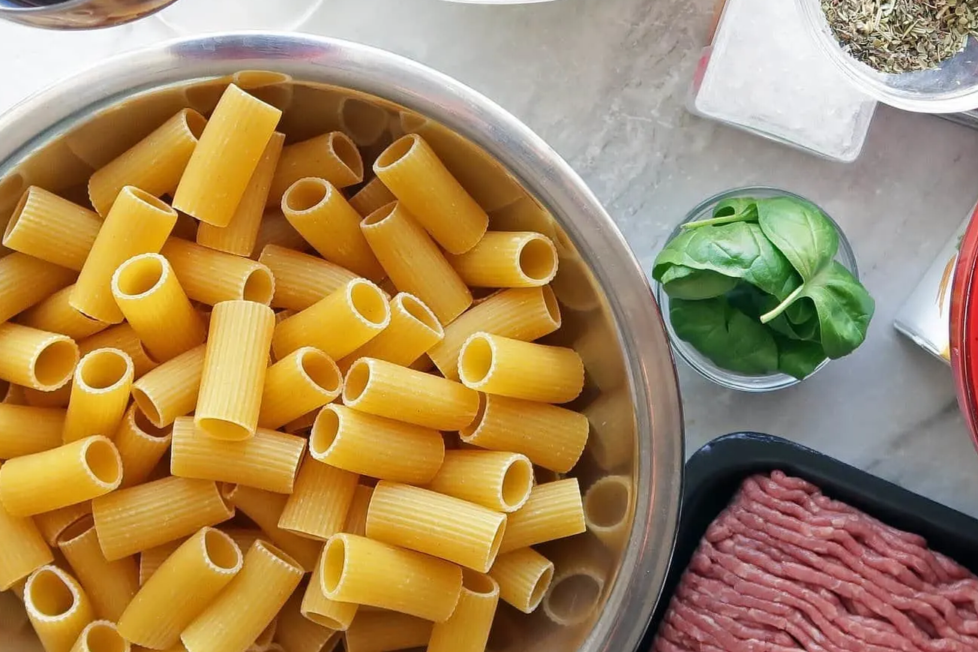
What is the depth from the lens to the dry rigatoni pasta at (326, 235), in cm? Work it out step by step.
Edge pixels: (293, 183), (382, 278)
Actual size across the line of sight ≈ 4.4 cm
Size in pixels = √((382 - 293)² + (278 - 183)²) = 130 px
Focal length ≈ 1340 px
Distance from the camera = focal length · actual size / size in pixels = 1340 · 4.4 / 130 = 45.4 cm
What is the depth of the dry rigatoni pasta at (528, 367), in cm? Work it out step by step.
Edge pixels: (458, 357), (584, 382)
Actual size across the line of sight ≈ 4.1 cm
Size in pixels = √((584 - 458)² + (382 - 357)²) = 128 px
Distance from the camera = focal length · actual size / size in pixels = 1340 · 4.1 / 128 = 42.9 cm
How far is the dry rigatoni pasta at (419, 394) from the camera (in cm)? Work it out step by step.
Edge pixels: (344, 379), (478, 409)
Actual size across the line of sight ≈ 4.4 cm
Size in pixels = √((478 - 344)² + (409 - 379)²) = 137 px
Distance from the camera = focal length · actual size / size in pixels = 1340 · 4.4 / 137 = 43.0 cm
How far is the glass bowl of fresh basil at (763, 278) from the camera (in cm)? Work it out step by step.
Edge pixels: (659, 289), (867, 291)
Actual size across the line of sight ≈ 7.3 cm
Size in pixels = √((867 - 659)² + (291 - 289)²) = 208 px
Distance from the camera = focal length · actual size / size in pixels = 1340 · 7.3 / 208 = 47.0 cm
